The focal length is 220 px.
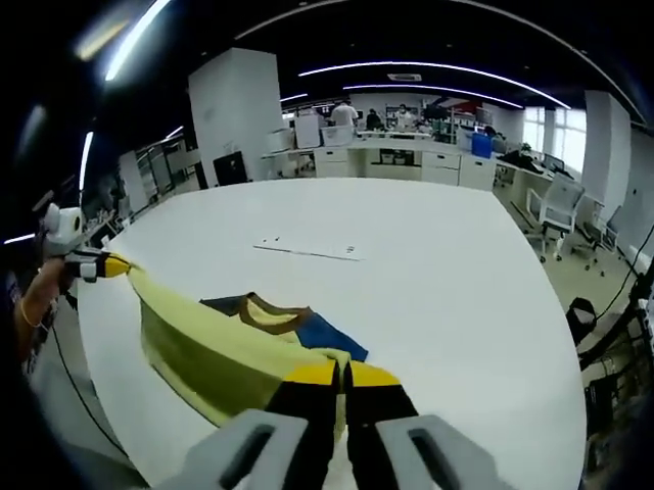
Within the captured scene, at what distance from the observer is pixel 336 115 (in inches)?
125.85

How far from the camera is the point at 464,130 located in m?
1.835

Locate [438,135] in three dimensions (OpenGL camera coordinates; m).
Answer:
(2.436, 3.015, -4.111)

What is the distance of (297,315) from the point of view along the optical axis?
1.078ft

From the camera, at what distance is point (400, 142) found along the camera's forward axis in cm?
229.9

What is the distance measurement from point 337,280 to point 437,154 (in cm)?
195.5

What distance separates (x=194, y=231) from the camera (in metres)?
0.678

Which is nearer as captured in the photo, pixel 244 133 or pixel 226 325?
pixel 226 325

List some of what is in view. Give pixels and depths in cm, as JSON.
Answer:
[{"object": "blue sleeve", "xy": [329, 337], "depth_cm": 29.0}, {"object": "white worktop", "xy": [460, 265], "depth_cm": 39.2}, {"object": "garment", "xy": [230, 352], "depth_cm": 13.1}, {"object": "collar", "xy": [268, 311], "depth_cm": 33.9}]

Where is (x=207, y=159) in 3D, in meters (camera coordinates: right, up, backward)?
(-1.836, 1.438, -2.412)

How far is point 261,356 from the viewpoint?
0.128 meters

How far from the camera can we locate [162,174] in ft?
13.208

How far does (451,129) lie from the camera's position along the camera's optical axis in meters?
4.004

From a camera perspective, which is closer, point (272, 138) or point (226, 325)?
point (226, 325)

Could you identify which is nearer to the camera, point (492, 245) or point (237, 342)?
point (237, 342)

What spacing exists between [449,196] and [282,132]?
84.05 inches

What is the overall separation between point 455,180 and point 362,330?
2070 millimetres

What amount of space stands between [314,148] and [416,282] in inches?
84.35
